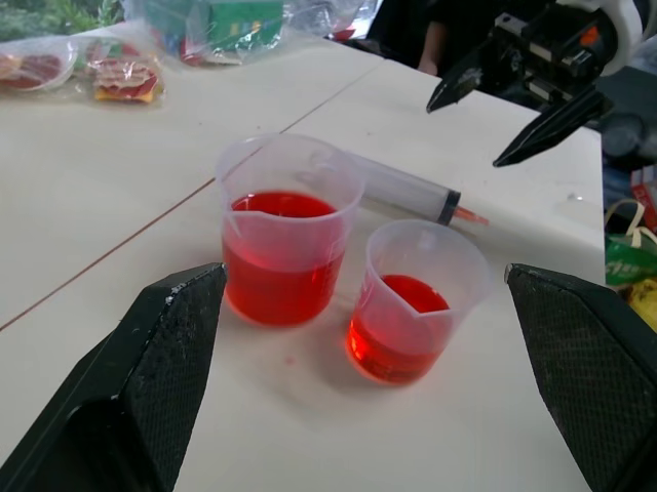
Using depth, how far is the spot at pixel (x=634, y=349) from the spot at pixel (x=407, y=279)?
Answer: My estimate is 225 mm.
Give the pixel coordinates of the syringe.
Answer: (x=411, y=190)
Okay, the spot at pixel (x=49, y=269) versus the spot at pixel (x=537, y=371): which one's closer to the camera?
Answer: Pretty sure it's the spot at pixel (x=537, y=371).
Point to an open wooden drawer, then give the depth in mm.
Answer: The camera can't see the open wooden drawer from here.
